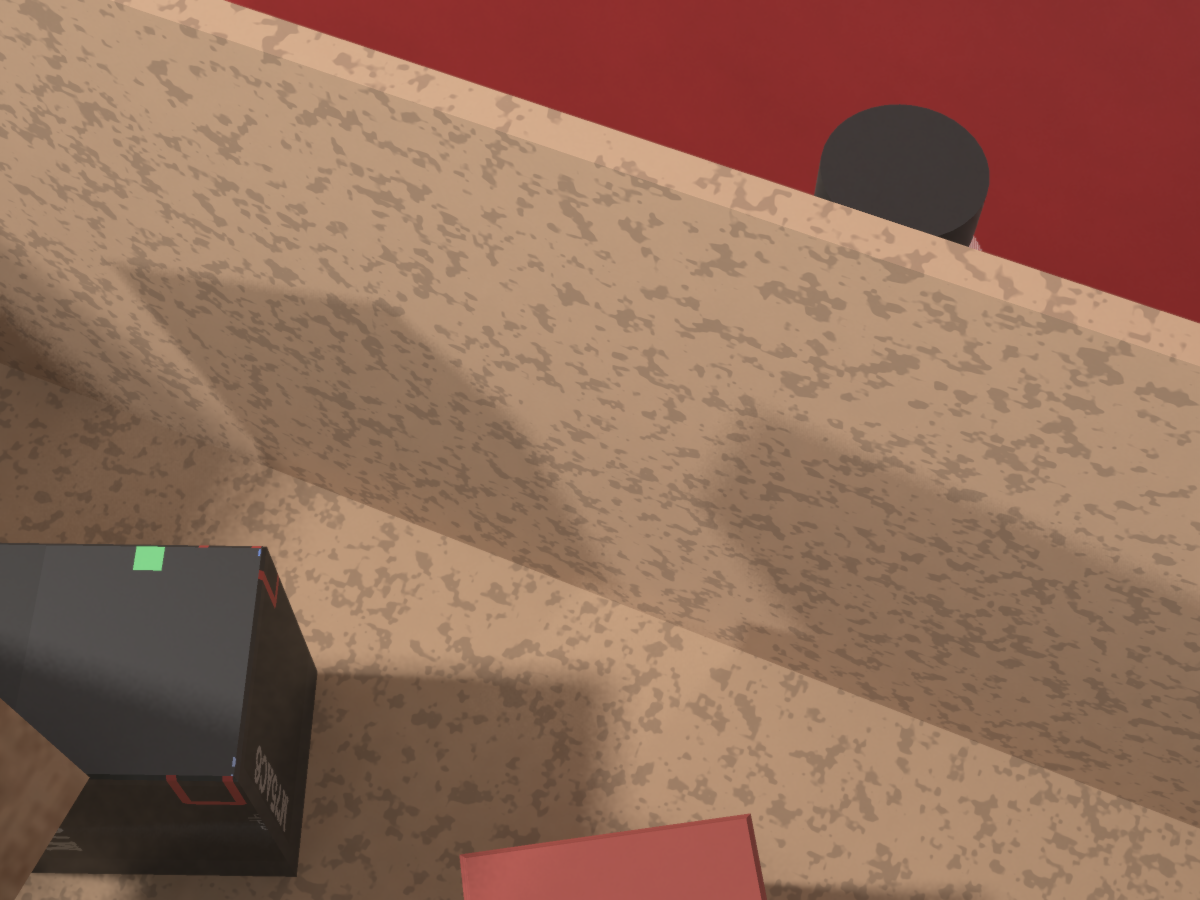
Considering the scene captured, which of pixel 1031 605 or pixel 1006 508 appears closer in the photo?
pixel 1006 508

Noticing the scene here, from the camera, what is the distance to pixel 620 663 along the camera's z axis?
1.324 ft

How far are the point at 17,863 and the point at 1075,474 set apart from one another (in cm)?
19.3

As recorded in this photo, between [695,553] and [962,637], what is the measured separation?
0.06 meters

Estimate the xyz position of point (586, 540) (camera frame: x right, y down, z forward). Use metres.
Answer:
(-0.003, 0.021, 0.388)

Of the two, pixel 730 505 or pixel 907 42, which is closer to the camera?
pixel 730 505

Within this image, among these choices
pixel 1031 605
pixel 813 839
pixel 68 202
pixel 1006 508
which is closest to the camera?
pixel 1006 508

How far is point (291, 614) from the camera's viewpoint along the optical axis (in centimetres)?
36.8

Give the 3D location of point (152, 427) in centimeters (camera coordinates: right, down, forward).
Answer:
(-11.5, -0.6, 43.5)

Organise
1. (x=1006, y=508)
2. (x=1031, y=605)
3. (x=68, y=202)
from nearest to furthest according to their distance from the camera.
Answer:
(x=1006, y=508) → (x=1031, y=605) → (x=68, y=202)

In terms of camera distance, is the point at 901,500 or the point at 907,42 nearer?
the point at 901,500

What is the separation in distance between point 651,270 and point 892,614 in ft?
0.36

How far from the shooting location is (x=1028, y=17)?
0.61 metres

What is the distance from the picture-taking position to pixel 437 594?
0.41 m

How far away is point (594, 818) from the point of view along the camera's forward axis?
0.39 metres

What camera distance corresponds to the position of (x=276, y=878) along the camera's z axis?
0.38m

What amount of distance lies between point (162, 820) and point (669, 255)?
6.24 inches

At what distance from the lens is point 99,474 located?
42.8 cm

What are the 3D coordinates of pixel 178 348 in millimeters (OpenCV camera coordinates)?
(-97, -23, 390)

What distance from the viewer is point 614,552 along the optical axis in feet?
1.27

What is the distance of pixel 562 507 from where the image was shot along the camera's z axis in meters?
0.38

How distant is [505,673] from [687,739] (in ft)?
0.15

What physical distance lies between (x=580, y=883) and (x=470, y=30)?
512 millimetres
